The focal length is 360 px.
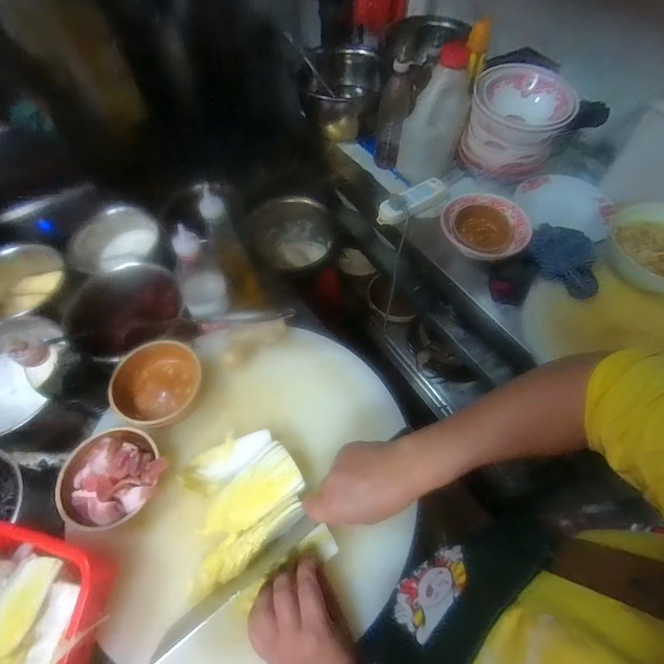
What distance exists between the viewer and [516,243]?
28.07 inches

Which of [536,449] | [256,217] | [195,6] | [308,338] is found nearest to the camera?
[536,449]

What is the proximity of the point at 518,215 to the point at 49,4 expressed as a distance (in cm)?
171.5

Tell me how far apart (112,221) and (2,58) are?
3.868 ft

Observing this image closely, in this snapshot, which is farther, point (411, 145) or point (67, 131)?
point (67, 131)

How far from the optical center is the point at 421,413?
3.992 feet

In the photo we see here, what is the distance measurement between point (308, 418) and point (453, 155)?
71.1 centimetres

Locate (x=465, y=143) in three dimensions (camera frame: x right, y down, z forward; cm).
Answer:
(29.7, -41.8, 79.3)

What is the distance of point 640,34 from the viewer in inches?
27.90

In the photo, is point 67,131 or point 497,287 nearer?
point 497,287

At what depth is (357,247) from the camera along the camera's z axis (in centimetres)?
126.6

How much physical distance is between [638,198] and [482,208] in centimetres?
37.6

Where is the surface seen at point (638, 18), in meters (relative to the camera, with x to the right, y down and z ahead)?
(0.605, -0.619, 0.705)

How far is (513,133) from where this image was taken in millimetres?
689

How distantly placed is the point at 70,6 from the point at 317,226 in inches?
46.73

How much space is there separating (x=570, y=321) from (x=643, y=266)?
0.474ft

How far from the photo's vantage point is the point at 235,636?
368 millimetres

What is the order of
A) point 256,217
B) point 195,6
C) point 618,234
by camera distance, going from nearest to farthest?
point 618,234
point 256,217
point 195,6

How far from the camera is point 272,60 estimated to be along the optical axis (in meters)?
1.601

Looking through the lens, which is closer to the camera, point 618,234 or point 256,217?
point 618,234

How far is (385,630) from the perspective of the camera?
0.346m

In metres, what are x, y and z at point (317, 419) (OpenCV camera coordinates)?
(-0.020, 0.121, 0.494)

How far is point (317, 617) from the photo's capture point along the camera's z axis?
0.331 meters
